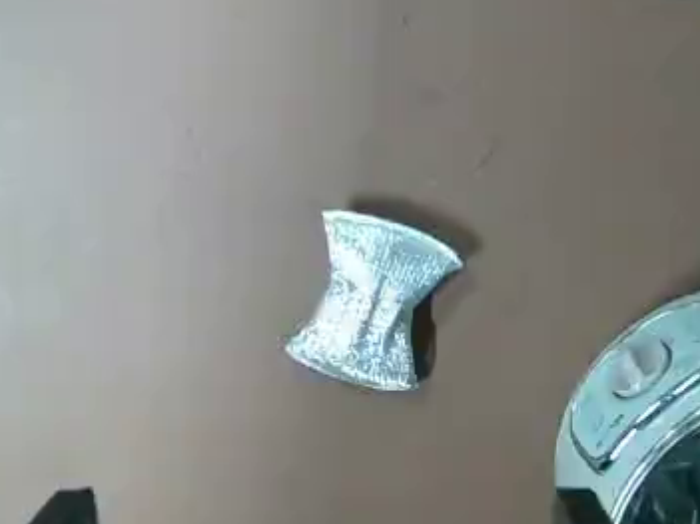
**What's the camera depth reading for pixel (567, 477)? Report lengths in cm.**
48.1

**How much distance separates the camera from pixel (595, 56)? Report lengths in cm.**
46.4

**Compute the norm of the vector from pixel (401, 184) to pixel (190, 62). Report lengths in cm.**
15.4

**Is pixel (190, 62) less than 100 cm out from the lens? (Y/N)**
Y.

